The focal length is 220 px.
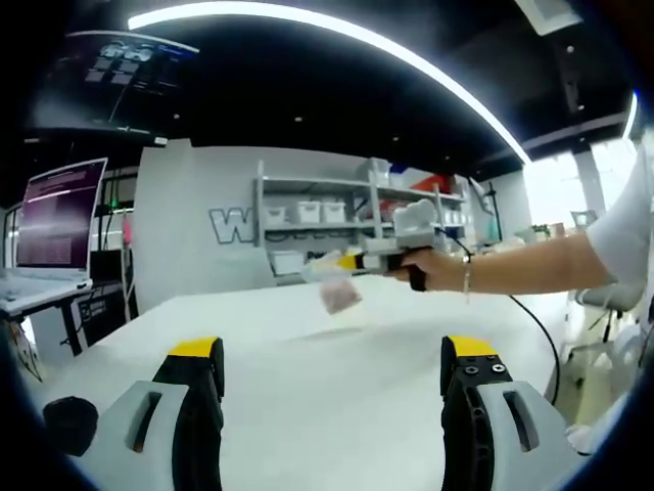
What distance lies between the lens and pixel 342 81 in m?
2.080

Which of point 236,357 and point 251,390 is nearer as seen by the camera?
point 251,390

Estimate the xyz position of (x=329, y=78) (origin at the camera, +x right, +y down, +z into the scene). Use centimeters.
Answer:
(-2.1, -197.8, 201.0)

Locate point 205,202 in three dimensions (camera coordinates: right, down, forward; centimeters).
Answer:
(-175.2, -61.2, 263.2)

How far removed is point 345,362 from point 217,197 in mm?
3055

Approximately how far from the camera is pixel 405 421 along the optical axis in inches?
5.51

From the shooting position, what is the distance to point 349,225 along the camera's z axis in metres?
2.843

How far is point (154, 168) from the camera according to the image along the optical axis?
2173 mm

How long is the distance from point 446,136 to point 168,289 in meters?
5.109

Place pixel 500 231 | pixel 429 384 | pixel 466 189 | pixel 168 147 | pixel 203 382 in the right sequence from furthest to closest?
pixel 466 189
pixel 168 147
pixel 500 231
pixel 429 384
pixel 203 382

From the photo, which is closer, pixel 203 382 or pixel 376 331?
pixel 203 382

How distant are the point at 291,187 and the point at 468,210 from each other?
4.328m

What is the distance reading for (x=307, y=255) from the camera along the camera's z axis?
325.2 cm

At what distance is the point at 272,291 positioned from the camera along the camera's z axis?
1.044 metres

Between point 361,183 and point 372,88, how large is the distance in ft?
4.532

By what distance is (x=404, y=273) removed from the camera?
0.372 meters

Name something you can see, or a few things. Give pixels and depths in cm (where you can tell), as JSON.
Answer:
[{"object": "white table", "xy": [308, 378], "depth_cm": 24.1}, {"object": "small clear resealable bag", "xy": [337, 292]}, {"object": "black cable", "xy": [547, 333]}, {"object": "laptop", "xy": [56, 229]}]

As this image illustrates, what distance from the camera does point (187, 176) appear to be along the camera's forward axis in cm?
247.9
